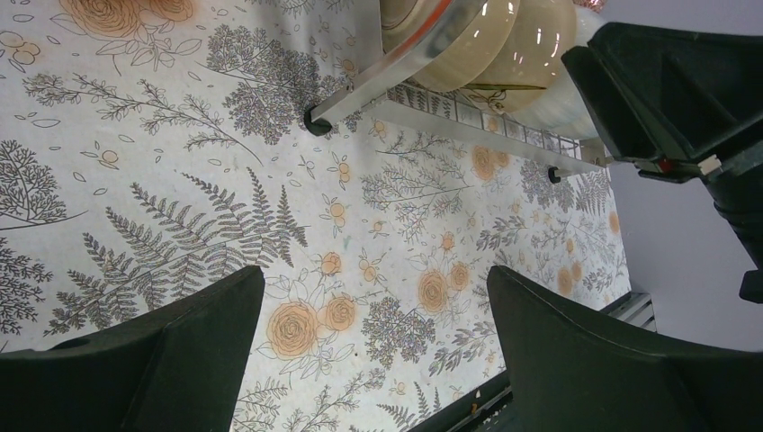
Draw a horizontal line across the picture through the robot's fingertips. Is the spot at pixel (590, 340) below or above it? Below
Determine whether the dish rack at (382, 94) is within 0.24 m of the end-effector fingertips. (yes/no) Yes
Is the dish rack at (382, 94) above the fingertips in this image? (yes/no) Yes
